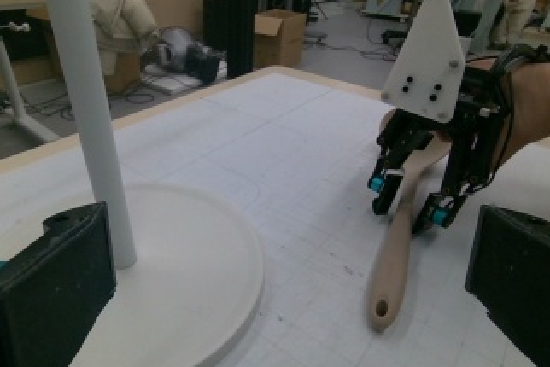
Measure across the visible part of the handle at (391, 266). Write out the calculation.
Real span ≈ 2.2 cm
Endpoints: (376, 263), (406, 269)
Span in pixels = √((406 − 376)² + (269 − 263)²) = 31 px
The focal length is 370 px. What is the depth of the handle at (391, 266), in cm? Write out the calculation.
Depth = focal length × real span ÷ span in pixels = 370 × 2.2 ÷ 31 = 26.3 cm
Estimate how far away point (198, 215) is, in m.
0.325
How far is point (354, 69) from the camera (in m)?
2.880
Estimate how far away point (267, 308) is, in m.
0.260
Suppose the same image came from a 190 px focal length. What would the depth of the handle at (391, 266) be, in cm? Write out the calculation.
Depth = focal length × real span ÷ span in pixels = 190 × 2.2 ÷ 31 = 13.5 cm
